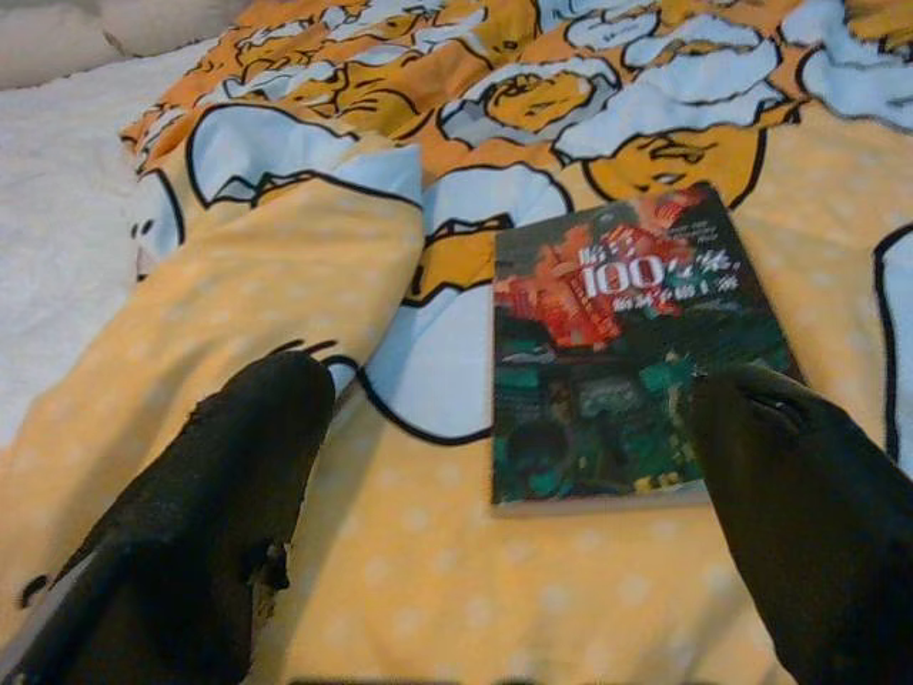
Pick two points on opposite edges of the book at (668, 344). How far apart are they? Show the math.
Real size: about 14.0 cm
Endpoints: (494, 357), (783, 337)
Apparent size = sqrt((783 - 494)^2 + (357 - 337)^2) = 290 px
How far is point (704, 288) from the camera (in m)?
0.304
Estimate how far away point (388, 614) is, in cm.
23.8
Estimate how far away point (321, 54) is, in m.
0.825
